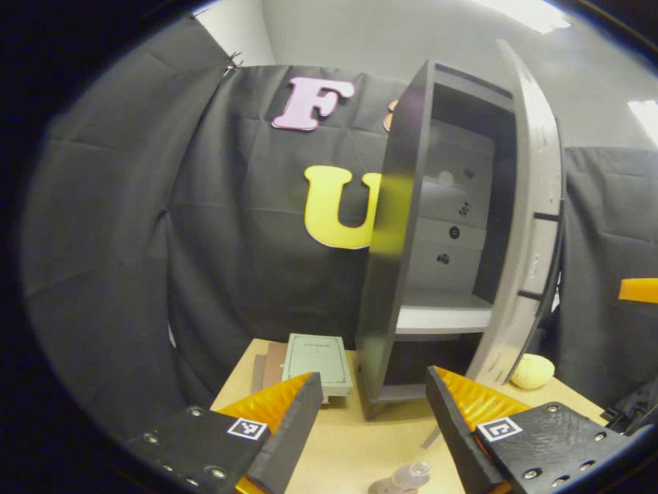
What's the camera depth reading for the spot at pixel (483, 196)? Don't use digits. twenty-six inches
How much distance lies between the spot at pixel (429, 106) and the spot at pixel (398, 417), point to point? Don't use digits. thirty-three inches
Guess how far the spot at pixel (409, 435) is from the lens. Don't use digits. sixteen inches
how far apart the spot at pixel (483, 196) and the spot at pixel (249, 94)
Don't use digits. forty-one inches
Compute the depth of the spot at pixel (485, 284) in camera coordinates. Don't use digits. twenty-five inches
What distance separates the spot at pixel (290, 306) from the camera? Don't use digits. thirty-four inches
